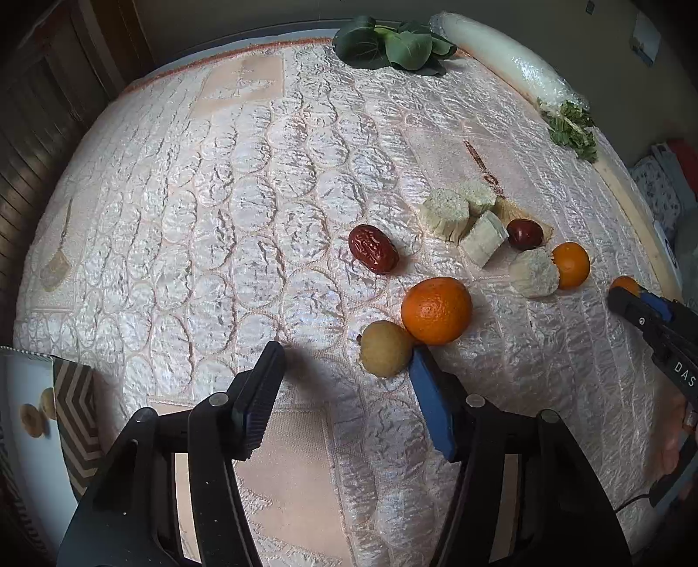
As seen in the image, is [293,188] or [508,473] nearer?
[508,473]

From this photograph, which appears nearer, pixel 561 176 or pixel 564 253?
pixel 564 253

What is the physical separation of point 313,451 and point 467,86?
36.4cm

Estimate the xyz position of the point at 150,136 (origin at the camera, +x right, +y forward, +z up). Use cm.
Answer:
(-19.7, 18.7, 15.0)

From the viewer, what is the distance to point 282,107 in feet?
0.63

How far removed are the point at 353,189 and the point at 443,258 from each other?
6.8cm

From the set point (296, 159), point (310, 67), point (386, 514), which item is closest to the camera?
point (386, 514)

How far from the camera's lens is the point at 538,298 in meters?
0.14

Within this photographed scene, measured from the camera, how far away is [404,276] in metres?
0.14

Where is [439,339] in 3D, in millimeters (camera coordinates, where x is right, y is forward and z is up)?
(41, 109, -23)

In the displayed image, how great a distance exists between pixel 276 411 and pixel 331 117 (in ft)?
0.68

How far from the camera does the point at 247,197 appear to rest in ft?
0.51

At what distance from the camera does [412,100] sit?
199 mm

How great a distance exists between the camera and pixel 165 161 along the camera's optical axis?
0.17m

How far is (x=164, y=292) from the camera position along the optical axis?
0.432 ft

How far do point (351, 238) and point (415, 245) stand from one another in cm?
3.9

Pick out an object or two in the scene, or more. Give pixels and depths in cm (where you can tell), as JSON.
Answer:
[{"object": "yellow-green round fruit", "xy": [386, 348], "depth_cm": 10.8}, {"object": "patterned box", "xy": [44, 415]}, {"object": "wrapped white radish", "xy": [502, 66]}, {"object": "quilted pink mattress", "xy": [218, 196], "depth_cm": 15.6}, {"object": "wrinkled red date", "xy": [374, 249], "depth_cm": 12.8}]

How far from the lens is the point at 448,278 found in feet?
0.38
